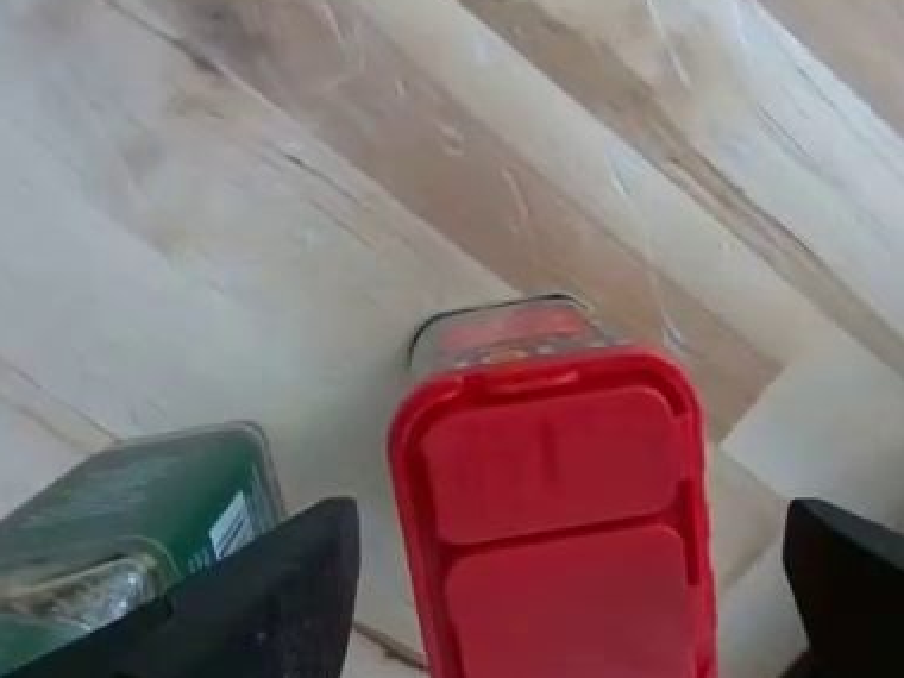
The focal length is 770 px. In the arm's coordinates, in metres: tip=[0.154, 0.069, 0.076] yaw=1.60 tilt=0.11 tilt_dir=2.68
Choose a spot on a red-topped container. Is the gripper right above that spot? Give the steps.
Red-topped container: pixel (550, 538)
Spot straight below the gripper: (573, 509)
Offset right in the picture ≈ -0.003 m
Offset up in the picture ≈ -0.005 m
Picture right, in the arm's axes = (cos(yaw), sin(yaw)) = (cos(1.60), sin(1.60)) = (-0.029, 1.000)
Picture up, in the arm's axes = (-sin(yaw), cos(yaw)) = (-1.000, -0.029)
Move = offset right * picture right + offset up * picture up = -0.003 * (-0.029, 1.000) + (-0.005) * (-1.000, -0.029) = (0.005, -0.003) m
Target = tip + move = (0.154, 0.069) + (0.005, -0.003) = (0.159, 0.066) m
Distance to move = sqrt(0.005^2 + (-0.003)^2) = 0.006 m
Lined up (within 0.02 m)? 0.006 < 0.02, so yes
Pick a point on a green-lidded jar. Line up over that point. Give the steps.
Green-lidded jar: pixel (89, 550)
Spot straight below the gripper: (573, 509)
Offset right in the picture ≈ -0.075 m
Offset up in the picture ≈ -0.009 m
Picture right, in the arm's axes = (cos(yaw), sin(yaw)) = (cos(1.60), sin(1.60)) = (-0.029, 1.000)
Picture up, in the arm's axes = (-sin(yaw), cos(yaw)) = (-1.000, -0.029)
Move = offset right * picture right + offset up * picture up = -0.075 * (-0.029, 1.000) + (-0.009) * (-1.000, -0.029) = (0.011, -0.075) m
Target = tip + move = (0.154, 0.069) + (0.011, -0.075) = (0.165, -0.006) m
Distance to move = sqrt(0.011^2 + (-0.075)^2) = 0.076 m
Lined up to begin with (within 0.02 m)? 0.076 >= 0.02, so no
